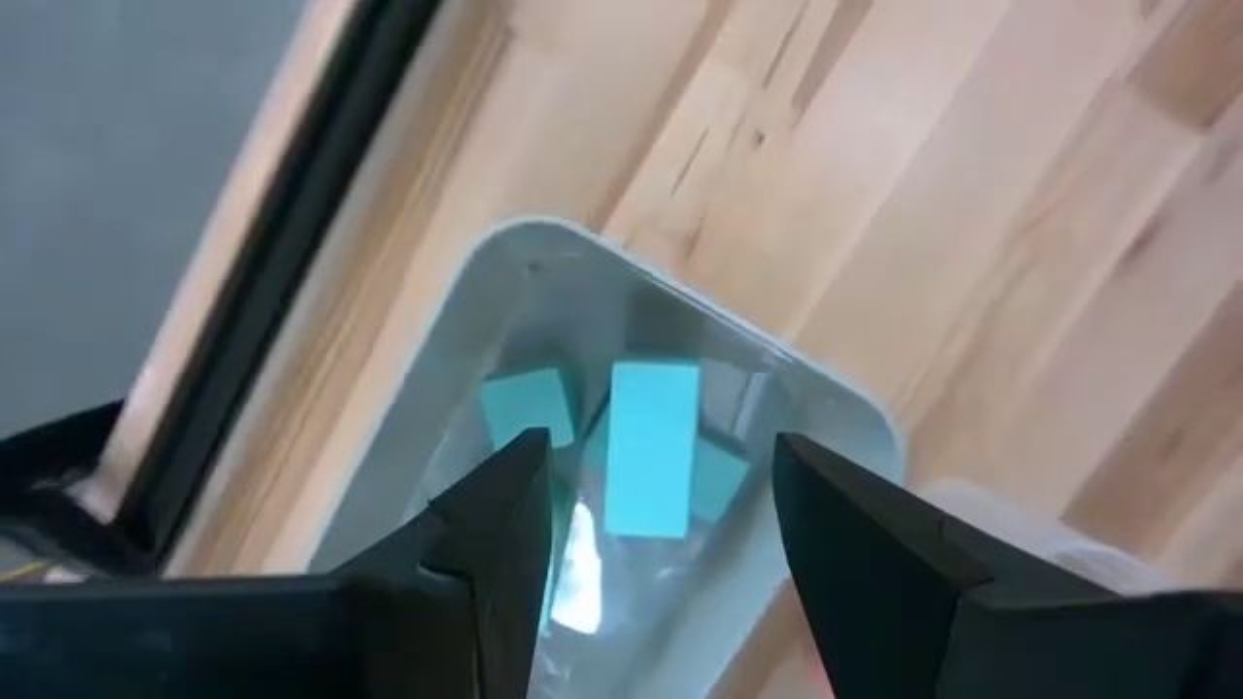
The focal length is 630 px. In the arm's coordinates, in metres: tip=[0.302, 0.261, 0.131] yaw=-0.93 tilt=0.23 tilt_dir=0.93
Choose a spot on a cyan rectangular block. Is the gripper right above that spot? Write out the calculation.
Cyan rectangular block: at (653, 399)
Spot straight below the gripper: (677, 373)
Error right in the image ≈ -0.008 m
Error up in the image ≈ -0.009 m
Image right, in the arm's axes = (cos(yaw), sin(yaw)) = (cos(-0.93), sin(-0.93)) = (0.598, -0.802)
Image up, in the arm's axes = (-sin(yaw), cos(yaw)) = (0.802, 0.598)
Move = error right × image right + error up × image up = -0.008 × (0.598, -0.802) + (-0.009) × (0.802, 0.598) = (-0.012, 0.001) m
Target = tip + move = (0.302, 0.261) + (-0.012, 0.001) = (0.290, 0.262) m
Distance to move = √((-0.012)² + 0.001²) = 0.012 m
Lined up (within 0.02 m)? 0.012 < 0.02, so yes
